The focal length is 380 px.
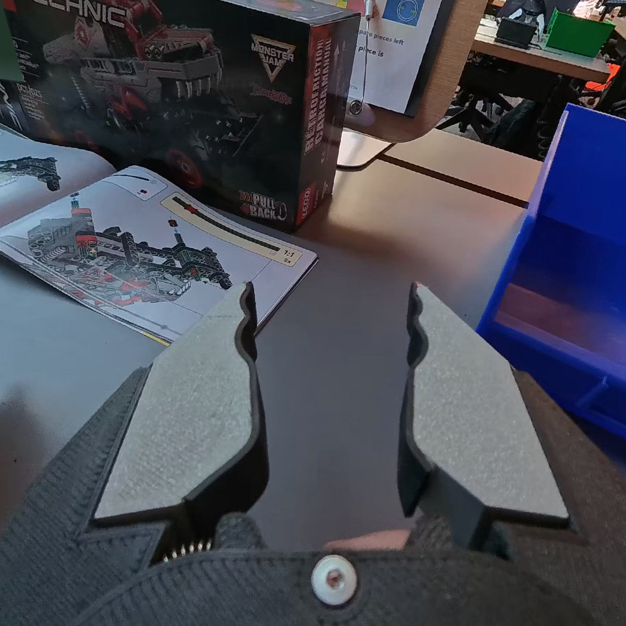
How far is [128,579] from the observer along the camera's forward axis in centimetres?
5.4

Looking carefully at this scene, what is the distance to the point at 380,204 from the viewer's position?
1.232 ft

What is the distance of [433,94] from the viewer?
0.335 metres

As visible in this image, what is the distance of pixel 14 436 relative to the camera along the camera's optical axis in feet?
0.577

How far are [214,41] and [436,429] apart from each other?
27.3 cm

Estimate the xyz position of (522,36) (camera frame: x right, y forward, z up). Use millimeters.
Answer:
(776, 1359, 1008)

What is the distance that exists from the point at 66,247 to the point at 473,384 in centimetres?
26.7

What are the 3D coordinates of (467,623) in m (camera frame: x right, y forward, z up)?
(0.019, 0.044, -0.038)

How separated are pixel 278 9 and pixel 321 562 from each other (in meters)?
0.289

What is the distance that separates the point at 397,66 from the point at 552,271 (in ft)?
0.748

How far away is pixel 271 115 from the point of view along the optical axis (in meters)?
0.260

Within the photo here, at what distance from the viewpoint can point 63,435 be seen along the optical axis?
0.586 feet

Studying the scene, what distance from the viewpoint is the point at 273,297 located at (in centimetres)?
26.0

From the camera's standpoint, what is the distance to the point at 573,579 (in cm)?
5.1

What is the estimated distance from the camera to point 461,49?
324 mm

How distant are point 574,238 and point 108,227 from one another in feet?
1.388

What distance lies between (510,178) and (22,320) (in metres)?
0.509

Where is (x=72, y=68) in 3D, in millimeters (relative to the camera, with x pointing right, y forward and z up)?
(-178, 300, 184)
